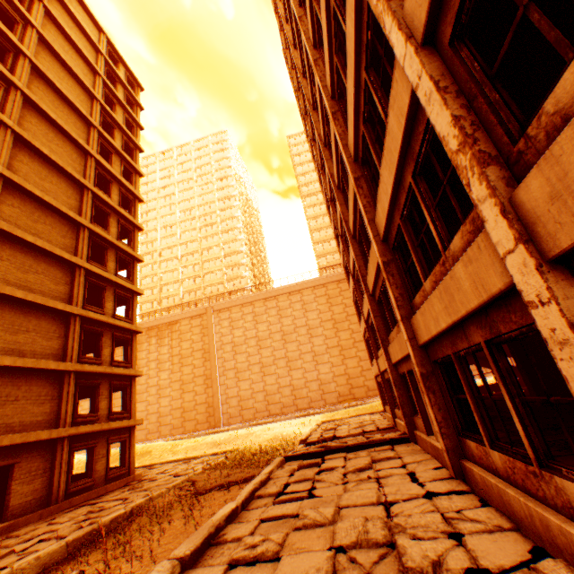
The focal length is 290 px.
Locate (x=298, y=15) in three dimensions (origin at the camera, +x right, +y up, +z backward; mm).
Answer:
(485, 11743, -12422)

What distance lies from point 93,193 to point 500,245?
2384cm

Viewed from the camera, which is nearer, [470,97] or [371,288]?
[470,97]

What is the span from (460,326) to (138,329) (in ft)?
69.5

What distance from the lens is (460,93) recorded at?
10.4 ft

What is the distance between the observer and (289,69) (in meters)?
31.8

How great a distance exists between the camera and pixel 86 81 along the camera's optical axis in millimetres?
22500

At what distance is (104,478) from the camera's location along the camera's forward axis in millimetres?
15688

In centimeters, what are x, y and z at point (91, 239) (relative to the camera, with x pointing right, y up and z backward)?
(-1285, 316, -1891)

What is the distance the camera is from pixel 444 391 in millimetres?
6418

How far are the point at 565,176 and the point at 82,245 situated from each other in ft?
71.3

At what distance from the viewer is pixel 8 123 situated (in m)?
14.9

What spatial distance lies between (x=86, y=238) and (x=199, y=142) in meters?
68.1

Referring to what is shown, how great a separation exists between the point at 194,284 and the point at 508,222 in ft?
205

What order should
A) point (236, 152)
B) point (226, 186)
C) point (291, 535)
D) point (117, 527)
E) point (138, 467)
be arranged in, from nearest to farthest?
1. point (291, 535)
2. point (117, 527)
3. point (138, 467)
4. point (226, 186)
5. point (236, 152)

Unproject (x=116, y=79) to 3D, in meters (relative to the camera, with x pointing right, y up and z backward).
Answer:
(-15.85, 19.26, -26.62)

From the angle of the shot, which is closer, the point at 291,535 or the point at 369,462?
the point at 291,535

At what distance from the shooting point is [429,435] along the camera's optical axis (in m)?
9.02

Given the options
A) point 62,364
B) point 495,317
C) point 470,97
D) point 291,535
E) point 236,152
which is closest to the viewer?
point 470,97

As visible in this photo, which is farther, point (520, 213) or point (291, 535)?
point (291, 535)

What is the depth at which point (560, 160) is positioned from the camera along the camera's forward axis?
6.70 ft

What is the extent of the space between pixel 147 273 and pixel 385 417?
5980cm

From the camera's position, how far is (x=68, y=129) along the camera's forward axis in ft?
61.8
